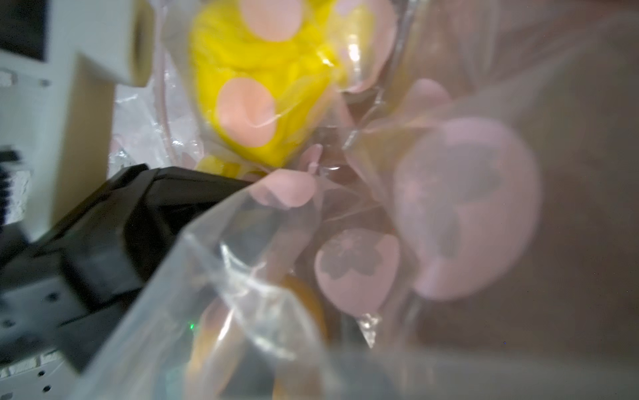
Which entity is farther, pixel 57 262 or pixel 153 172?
pixel 153 172

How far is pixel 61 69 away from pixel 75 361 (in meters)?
0.101

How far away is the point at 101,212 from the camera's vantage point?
0.090 meters

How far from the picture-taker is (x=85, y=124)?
0.088 meters

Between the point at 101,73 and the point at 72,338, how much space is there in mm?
94

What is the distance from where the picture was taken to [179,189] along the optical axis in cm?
10.2

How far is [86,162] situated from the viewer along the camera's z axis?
0.093 m

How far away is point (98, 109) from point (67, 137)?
0.058 feet

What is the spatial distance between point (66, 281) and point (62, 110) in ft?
0.186

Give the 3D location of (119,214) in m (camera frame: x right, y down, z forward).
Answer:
(-0.074, 0.007, 0.088)

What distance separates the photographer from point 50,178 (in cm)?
8.3

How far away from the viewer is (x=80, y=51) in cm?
7.6

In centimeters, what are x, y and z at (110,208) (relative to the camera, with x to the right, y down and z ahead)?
(-8.1, 0.5, 9.1)

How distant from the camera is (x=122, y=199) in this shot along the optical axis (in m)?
0.094

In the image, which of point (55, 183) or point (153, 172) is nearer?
point (55, 183)

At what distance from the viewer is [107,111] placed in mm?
99

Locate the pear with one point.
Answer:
(263, 79)
